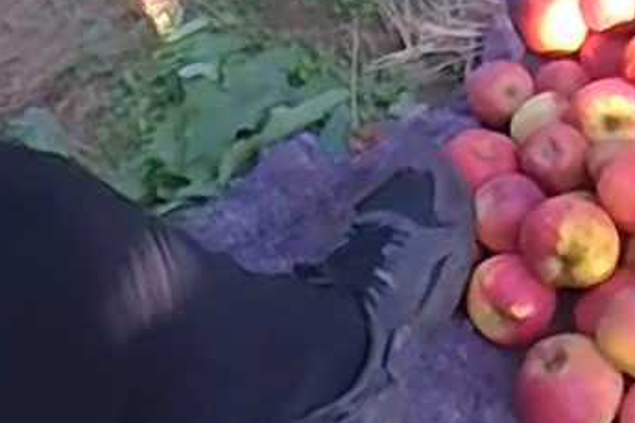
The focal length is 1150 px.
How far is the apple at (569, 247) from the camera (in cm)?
96.3
